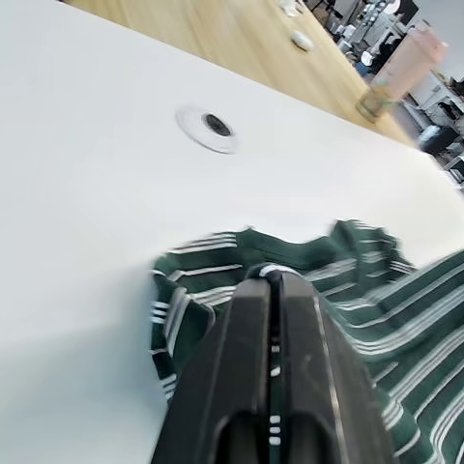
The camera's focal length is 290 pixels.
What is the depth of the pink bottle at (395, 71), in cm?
61.4
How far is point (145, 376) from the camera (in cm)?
14.3
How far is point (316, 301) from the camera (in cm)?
7.6
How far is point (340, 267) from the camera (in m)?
0.26
